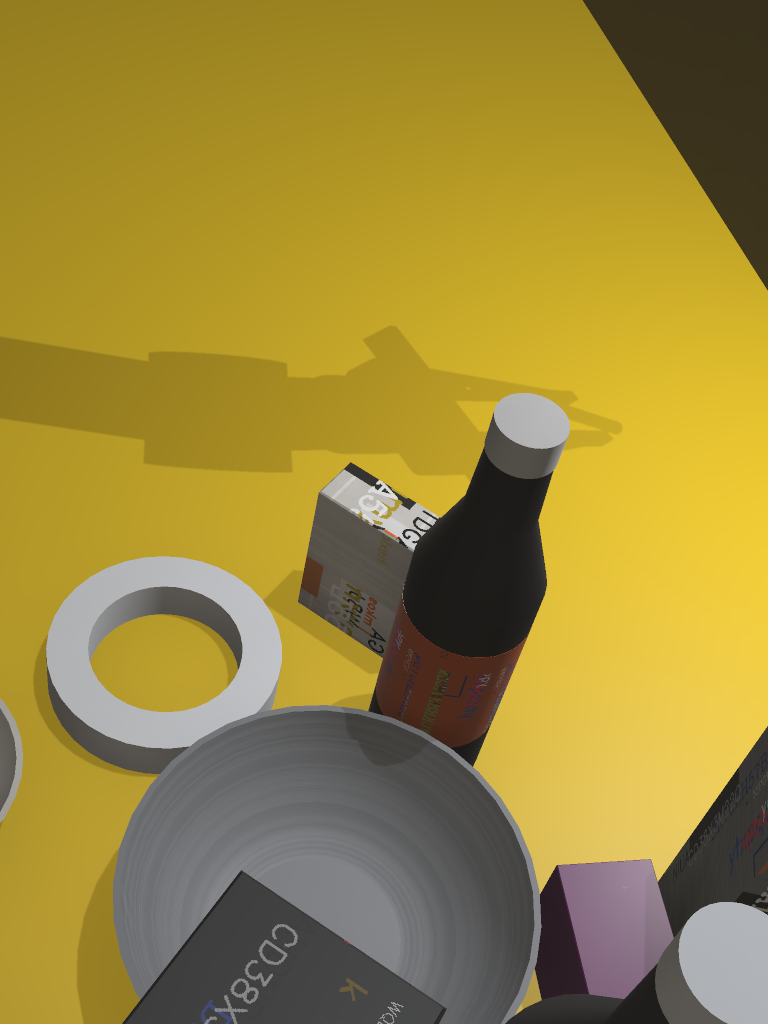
1. Which of the box near column 361, row 555 and the point at column 287, row 73 is the camera farther from?
the point at column 287, row 73
2. Which of the point at column 610, row 671 and the bottle near column 475, row 585 is the camera farther from?
the point at column 610, row 671
3. Which of the point at column 132, row 1014 and the bowl near column 339, row 852 is the camera farther from?
the bowl near column 339, row 852
4. Which of the point at column 160, row 613 and the point at column 468, row 981 is the camera farther from?
the point at column 160, row 613
5. what is distance of the point at column 412, row 855 to the camera
A rough figure will do. Write numbers in words.
sixty-three centimetres
6. Checking: how far is the point at column 274, row 753 from my camera right now? A rough figure will do. Write numbers in words.
sixty-two centimetres
7. Quick check: how far is the bottle near column 475, row 585 from the bowl near column 339, row 852? A rough figure will do. Write numbers in words.
sixteen centimetres
8. How far is the point at column 287, row 73 away from the box near column 361, row 555? A rough figure will do. Write numbers in words.
fifty-five centimetres
